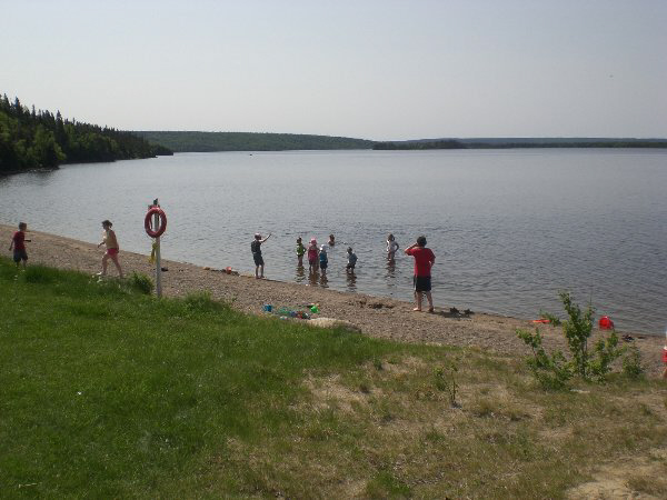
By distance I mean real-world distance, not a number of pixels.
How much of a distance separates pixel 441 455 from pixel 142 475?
296 centimetres

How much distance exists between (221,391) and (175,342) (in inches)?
76.2

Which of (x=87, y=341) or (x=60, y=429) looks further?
(x=87, y=341)

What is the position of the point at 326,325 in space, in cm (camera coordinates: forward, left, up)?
(1184, 13, -138)

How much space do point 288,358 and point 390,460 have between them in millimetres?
3108

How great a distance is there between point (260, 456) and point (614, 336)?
5277 mm

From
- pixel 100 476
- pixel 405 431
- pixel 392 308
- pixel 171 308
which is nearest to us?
pixel 100 476

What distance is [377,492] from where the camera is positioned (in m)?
5.83

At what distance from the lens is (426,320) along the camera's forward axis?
50.9ft

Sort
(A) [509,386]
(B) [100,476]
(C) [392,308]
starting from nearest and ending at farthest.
(B) [100,476] < (A) [509,386] < (C) [392,308]

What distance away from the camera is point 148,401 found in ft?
23.6

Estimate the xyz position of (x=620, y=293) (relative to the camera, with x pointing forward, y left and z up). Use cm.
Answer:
(2117, -945, -144)

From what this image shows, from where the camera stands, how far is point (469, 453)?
261 inches

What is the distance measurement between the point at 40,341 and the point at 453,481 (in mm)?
5915

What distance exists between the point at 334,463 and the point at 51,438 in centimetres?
275

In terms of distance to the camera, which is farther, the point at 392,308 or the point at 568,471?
the point at 392,308

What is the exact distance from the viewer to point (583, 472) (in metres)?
5.93

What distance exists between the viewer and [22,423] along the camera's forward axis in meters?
6.40

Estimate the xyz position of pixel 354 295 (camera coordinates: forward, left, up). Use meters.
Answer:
(20.88, -0.67, -1.46)

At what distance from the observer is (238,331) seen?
1033 centimetres

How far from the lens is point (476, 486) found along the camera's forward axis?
19.2 ft

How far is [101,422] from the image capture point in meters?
6.66

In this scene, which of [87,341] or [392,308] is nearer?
[87,341]
